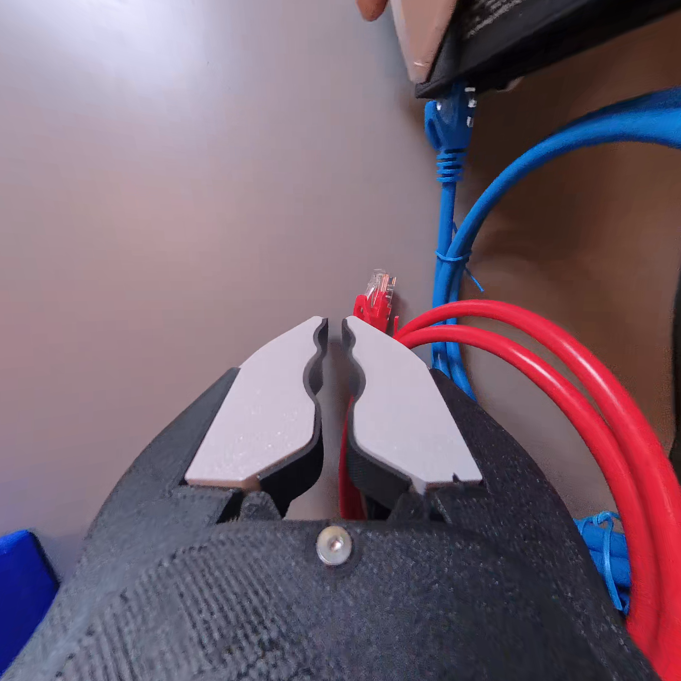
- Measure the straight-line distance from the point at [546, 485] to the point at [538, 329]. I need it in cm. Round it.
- 4cm
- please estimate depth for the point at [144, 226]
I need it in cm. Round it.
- 14cm
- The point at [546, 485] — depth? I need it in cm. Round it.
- 6cm
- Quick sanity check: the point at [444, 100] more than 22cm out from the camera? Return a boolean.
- false
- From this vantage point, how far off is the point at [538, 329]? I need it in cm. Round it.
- 9cm
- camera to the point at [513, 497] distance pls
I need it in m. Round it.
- 0.06m
